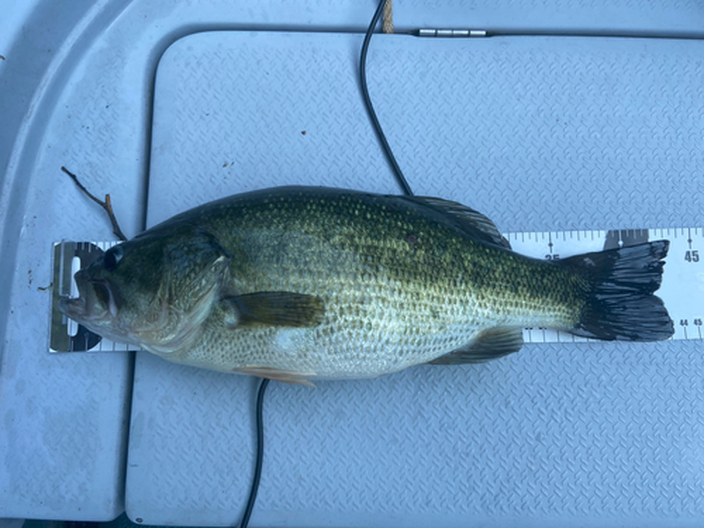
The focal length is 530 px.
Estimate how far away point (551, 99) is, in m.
0.406
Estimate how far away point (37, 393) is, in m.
0.375
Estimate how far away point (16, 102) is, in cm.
38.5
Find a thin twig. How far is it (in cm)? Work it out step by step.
Location: (100, 203)
Opposite edges: (64, 166), (126, 241)
Size in the image = √((126 − 64)² + (241 − 166)²) = 97 px
Real size ≈ 7.0 cm
Depth = focal length × real size / size in the image = 530 × 7.0 / 97 = 38.2 cm
